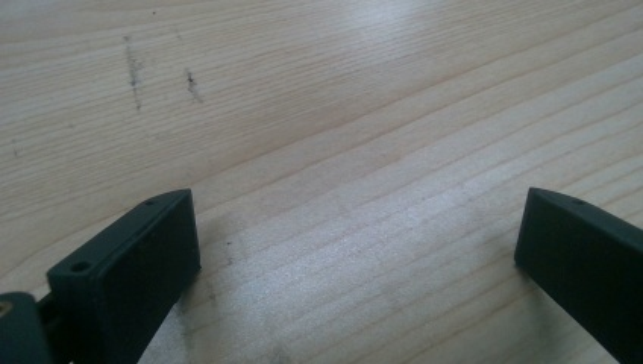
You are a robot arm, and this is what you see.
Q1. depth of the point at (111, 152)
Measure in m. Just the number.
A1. 0.114

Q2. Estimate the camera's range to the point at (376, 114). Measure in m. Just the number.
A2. 0.120

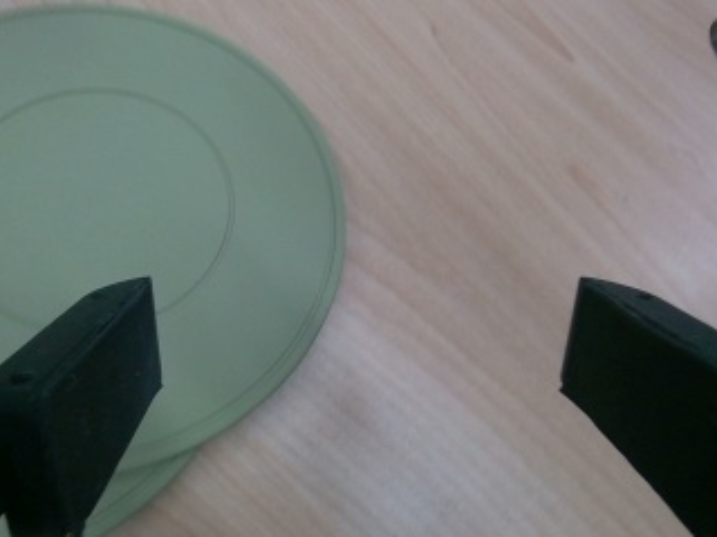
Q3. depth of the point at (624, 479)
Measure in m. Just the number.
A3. 0.188

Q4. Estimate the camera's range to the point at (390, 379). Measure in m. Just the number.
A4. 0.174

